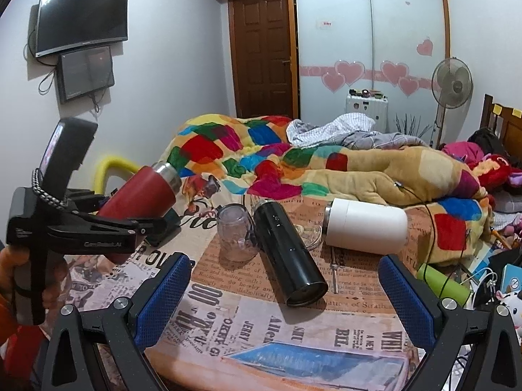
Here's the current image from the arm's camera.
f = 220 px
Width of the black flask please. [metres]
Around 0.058 m.
Tell me the distance from the viewpoint to the colourful blanket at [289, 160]. [metres]
Around 0.863 m.
Give me the range from the camera to the white cup. [metres]
Around 0.327 m.
Which object has the greater depth, the green bottle or the black flask?
The green bottle.
From this vantage point, how far off is the round table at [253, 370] in metres?
Around 0.219 m.
